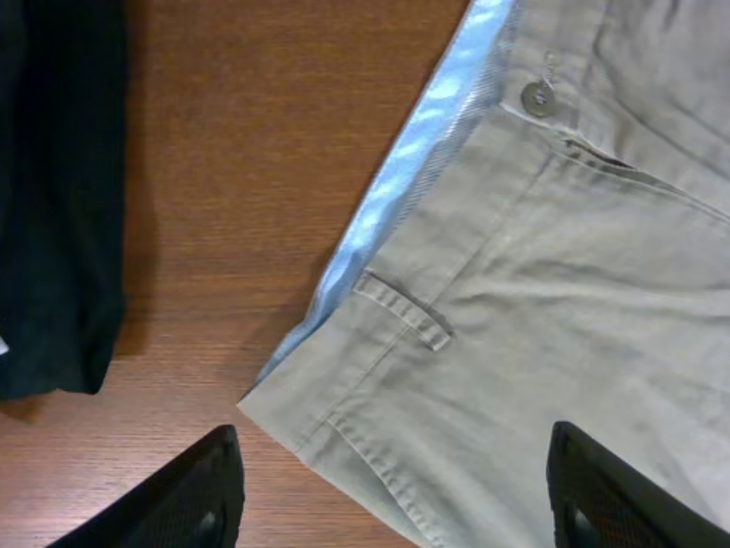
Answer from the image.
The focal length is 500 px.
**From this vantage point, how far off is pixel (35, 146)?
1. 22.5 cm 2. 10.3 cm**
1.

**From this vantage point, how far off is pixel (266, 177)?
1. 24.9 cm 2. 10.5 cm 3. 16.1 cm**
1.

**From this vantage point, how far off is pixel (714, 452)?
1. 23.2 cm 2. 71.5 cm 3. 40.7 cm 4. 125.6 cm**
1.

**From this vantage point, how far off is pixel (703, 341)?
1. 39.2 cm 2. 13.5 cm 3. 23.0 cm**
3.

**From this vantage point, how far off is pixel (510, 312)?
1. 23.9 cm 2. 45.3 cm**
1.

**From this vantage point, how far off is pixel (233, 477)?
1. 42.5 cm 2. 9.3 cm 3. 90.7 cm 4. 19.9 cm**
2.

